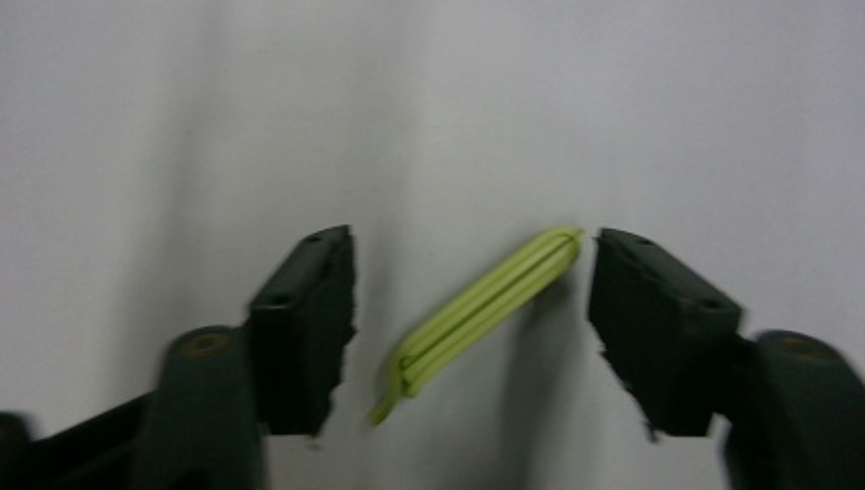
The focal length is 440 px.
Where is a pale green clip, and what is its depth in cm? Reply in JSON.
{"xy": [529, 270], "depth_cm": 10.6}
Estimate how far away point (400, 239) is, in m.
0.119
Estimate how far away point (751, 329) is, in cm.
11.5
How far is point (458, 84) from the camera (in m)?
0.122
